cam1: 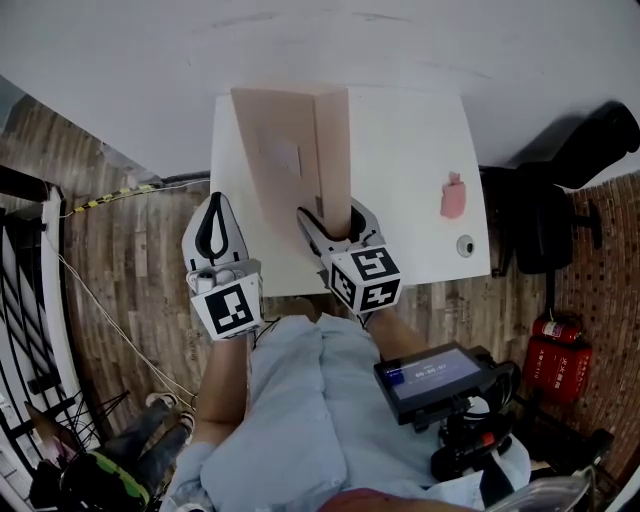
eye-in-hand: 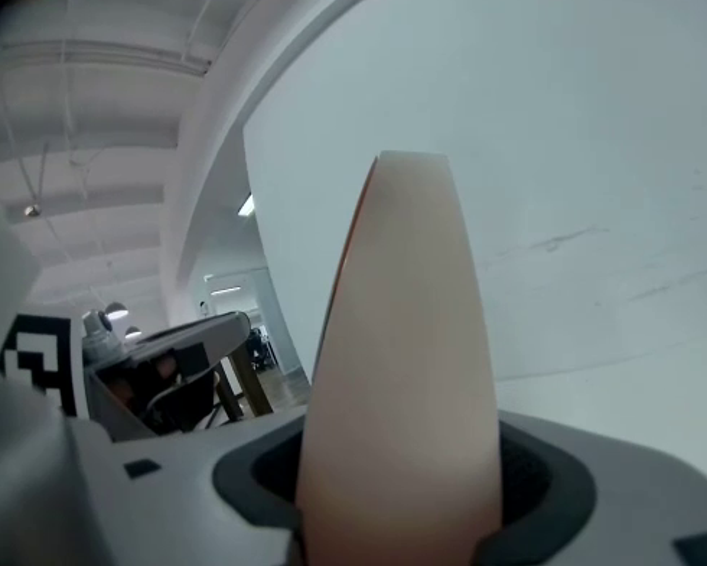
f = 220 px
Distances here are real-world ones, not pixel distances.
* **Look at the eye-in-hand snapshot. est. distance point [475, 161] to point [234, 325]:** 51 centimeters
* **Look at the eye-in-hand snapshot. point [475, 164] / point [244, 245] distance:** 521 centimeters
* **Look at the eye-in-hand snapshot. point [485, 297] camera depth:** 42 centimeters
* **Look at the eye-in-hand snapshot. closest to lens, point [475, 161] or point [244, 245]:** point [475, 161]
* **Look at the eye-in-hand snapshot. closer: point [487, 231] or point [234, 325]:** point [234, 325]
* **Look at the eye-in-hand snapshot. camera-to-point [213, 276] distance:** 460 centimeters
